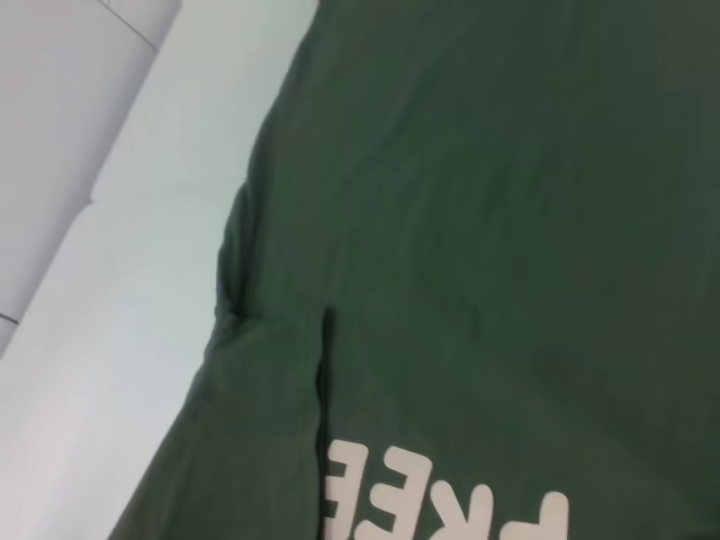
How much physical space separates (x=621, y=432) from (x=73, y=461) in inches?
18.14

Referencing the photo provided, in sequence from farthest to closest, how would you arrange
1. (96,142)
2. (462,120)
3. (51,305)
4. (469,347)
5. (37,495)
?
(96,142) > (51,305) > (37,495) > (462,120) > (469,347)

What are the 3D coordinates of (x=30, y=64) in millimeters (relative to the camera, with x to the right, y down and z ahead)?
(-399, -248, 820)

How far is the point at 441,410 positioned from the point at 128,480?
27.9 cm

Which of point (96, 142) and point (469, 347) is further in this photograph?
point (96, 142)

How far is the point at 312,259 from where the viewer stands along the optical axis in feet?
1.623

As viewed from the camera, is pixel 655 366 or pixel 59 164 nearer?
pixel 655 366

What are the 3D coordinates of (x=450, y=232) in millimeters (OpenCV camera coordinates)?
(52, -25, 420)

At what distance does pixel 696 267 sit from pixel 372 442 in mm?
189

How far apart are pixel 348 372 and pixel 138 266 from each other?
33.6 centimetres

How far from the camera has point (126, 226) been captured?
731 mm

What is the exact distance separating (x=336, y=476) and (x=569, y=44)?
0.990ft

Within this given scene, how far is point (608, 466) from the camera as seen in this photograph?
295 millimetres

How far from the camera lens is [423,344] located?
391 millimetres

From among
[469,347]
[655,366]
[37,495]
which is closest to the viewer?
[655,366]

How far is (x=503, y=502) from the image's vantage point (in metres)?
0.317

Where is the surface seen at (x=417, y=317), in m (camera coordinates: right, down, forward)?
(0.031, 0.027, 0.403)

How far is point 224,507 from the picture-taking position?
1.396ft

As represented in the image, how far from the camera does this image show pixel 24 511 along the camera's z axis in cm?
59.1

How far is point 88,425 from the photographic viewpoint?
1.935 ft

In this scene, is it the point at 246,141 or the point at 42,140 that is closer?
the point at 246,141

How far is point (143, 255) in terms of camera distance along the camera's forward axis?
0.674 m

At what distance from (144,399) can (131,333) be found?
8.6cm
